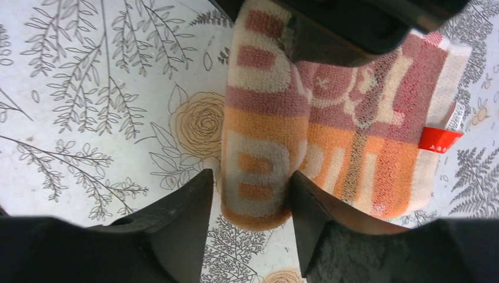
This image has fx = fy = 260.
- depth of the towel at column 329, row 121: 14.7 centimeters.
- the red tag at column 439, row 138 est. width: 2.1 centimeters.
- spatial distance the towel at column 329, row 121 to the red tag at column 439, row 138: 7.8 centimeters.
